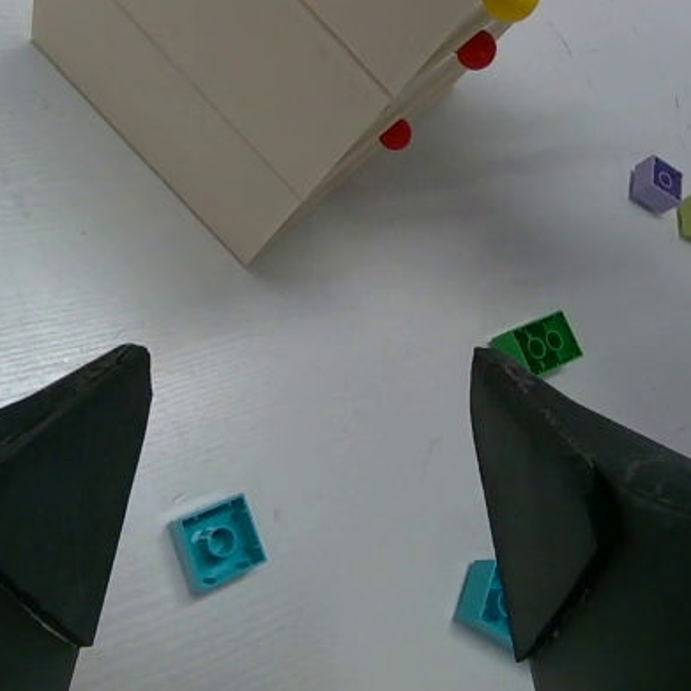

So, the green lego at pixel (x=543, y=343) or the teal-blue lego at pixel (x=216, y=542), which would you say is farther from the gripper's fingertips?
the green lego

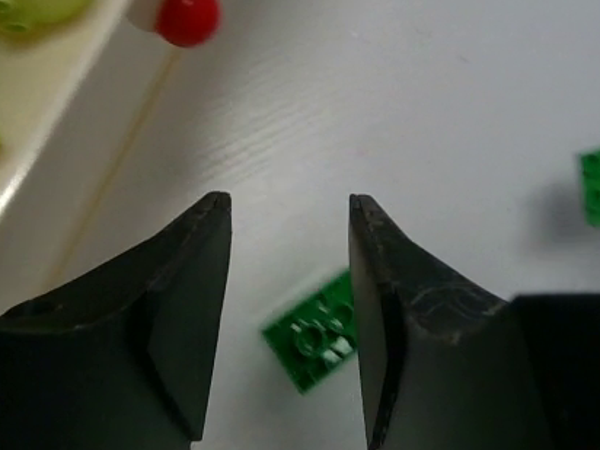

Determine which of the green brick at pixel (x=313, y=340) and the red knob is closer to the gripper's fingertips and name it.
the red knob

